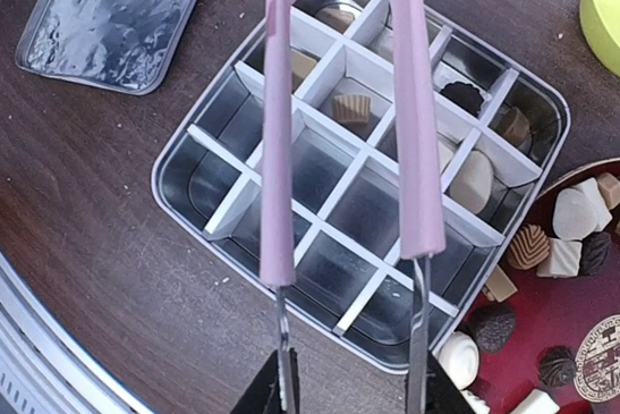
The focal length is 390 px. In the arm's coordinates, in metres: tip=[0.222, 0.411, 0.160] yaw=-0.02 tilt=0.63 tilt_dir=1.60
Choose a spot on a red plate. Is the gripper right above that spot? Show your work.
Red plate: at (558, 310)
Going straight down, the gripper lands at: (357, 307)
Offset right in the image ~ 0.138 m
Offset up in the image ~ -0.022 m
Image right, in the arm's axes = (cos(yaw), sin(yaw)) = (cos(-0.02), sin(-0.02)) = (1.000, -0.020)
Image up, in the arm's axes = (-sin(yaw), cos(yaw)) = (0.020, 1.000)
Move = offset right * image right + offset up * image up = 0.138 * (1.000, -0.020) + (-0.022) * (0.020, 1.000) = (0.138, -0.025) m
Target = tip + move = (0.222, 0.411) + (0.138, -0.025) = (0.360, 0.386) m
Distance to move = sqrt(0.138**2 + (-0.025)**2) = 0.140 m
Lined up (within 0.02 m)? 0.140 >= 0.02, so no
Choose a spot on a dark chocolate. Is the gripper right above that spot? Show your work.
Dark chocolate: at (492, 323)
Going straight down, the gripper lands at: (357, 307)
Offset right in the image ~ 0.082 m
Offset up in the image ~ -0.021 m
Image right, in the arm's axes = (cos(yaw), sin(yaw)) = (cos(-0.02), sin(-0.02)) = (1.000, -0.020)
Image up, in the arm's axes = (-sin(yaw), cos(yaw)) = (0.020, 1.000)
Move = offset right * image right + offset up * image up = 0.082 * (1.000, -0.020) + (-0.021) * (0.020, 1.000) = (0.082, -0.023) m
Target = tip + move = (0.222, 0.411) + (0.082, -0.023) = (0.304, 0.388) m
Distance to move = sqrt(0.082**2 + (-0.023)**2) = 0.085 m
Lined up (within 0.02 m)? 0.085 >= 0.02, so no
